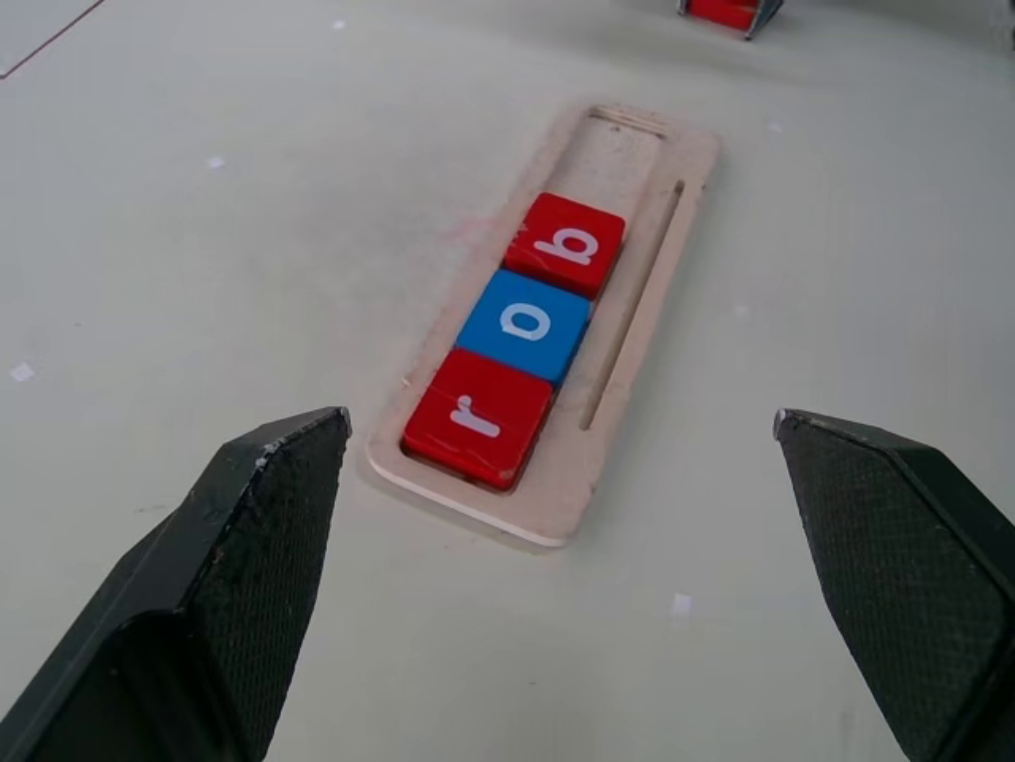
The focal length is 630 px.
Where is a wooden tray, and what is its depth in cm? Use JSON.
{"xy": [636, 165], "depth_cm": 22.5}
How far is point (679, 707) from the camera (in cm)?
13.9
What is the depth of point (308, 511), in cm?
8.5
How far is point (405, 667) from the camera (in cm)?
14.2
